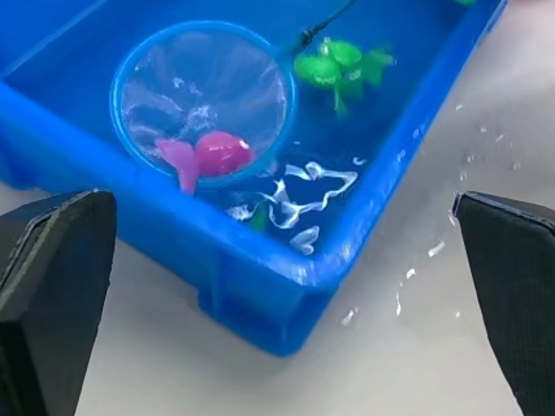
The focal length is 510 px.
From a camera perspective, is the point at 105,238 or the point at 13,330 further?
the point at 105,238

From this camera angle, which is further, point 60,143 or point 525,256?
point 60,143

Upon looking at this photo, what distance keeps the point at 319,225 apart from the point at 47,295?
0.17 m

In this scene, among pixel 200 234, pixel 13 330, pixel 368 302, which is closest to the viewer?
pixel 13 330

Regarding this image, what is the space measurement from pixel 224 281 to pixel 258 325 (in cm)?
3.0

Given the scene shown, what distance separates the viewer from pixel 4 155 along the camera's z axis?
0.21 m

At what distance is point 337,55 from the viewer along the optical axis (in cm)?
25.6

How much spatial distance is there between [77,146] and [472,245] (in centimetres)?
12.1

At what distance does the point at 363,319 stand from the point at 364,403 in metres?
0.04

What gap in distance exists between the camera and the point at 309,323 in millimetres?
212

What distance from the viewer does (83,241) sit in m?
0.08

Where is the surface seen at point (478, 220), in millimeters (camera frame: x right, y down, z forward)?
(36, 2, 93)

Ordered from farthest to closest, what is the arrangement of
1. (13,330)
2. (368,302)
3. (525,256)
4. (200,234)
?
(368,302), (200,234), (525,256), (13,330)

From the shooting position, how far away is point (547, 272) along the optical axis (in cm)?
7.3

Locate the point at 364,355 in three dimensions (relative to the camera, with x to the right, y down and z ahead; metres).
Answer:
(0.036, 0.062, 0.212)

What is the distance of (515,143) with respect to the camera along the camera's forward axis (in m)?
0.29

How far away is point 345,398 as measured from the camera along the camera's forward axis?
201 millimetres

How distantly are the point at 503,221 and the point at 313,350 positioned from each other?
5.50 inches

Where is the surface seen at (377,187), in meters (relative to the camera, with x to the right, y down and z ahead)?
(0.033, -0.007, 0.171)

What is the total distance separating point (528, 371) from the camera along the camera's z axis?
77 mm

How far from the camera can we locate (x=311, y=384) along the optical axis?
203 millimetres

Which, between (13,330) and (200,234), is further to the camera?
(200,234)
